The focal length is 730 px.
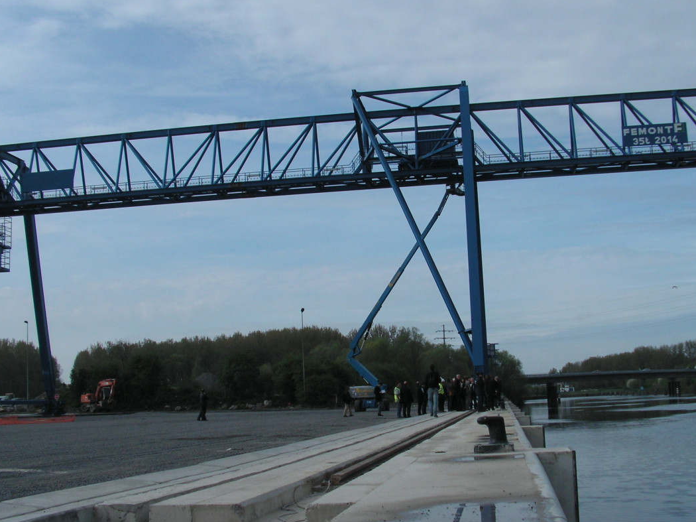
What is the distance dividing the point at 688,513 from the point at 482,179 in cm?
2090

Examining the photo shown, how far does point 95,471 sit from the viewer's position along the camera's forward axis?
940cm

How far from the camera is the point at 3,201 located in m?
36.3

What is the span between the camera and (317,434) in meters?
16.9

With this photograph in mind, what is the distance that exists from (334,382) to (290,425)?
3659 centimetres

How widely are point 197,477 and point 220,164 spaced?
26863 millimetres

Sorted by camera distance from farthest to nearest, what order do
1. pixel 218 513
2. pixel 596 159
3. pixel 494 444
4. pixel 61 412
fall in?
pixel 61 412
pixel 596 159
pixel 494 444
pixel 218 513

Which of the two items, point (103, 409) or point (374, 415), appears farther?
point (103, 409)

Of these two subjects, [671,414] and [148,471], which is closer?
[148,471]

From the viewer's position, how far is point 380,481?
21.0ft

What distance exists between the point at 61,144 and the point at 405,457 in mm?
31261

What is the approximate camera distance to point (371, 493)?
5.32 m

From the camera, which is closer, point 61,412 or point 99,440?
point 99,440

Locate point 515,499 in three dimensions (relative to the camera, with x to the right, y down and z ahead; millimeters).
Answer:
(1099, 1566, 4743)

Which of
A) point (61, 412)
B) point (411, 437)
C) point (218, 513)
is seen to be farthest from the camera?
point (61, 412)

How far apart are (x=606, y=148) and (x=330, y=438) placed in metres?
20.6

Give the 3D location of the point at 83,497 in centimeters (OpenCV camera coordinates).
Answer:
(-211, 189, 584)

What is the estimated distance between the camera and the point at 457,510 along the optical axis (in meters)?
4.51

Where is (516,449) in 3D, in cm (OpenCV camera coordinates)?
(207, 231, 889)

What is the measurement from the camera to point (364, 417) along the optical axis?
28.3 meters

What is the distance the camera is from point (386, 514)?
4.44 metres

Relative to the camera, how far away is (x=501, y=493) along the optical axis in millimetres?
5047

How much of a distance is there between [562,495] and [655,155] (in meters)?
25.7
